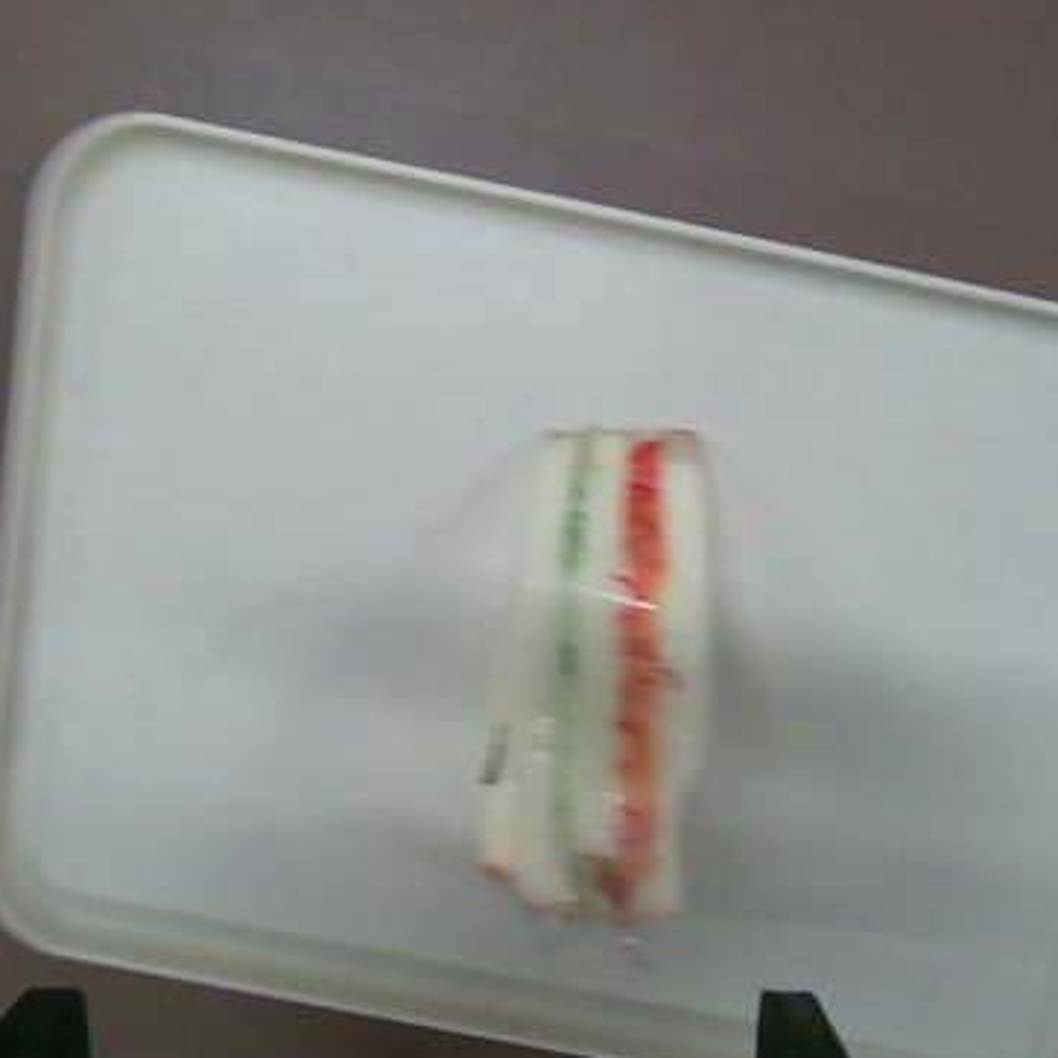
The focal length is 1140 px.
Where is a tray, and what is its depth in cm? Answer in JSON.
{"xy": [1006, 512], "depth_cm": 34.5}
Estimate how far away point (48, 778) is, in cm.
37.4
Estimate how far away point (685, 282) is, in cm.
33.2
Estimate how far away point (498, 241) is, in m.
0.331
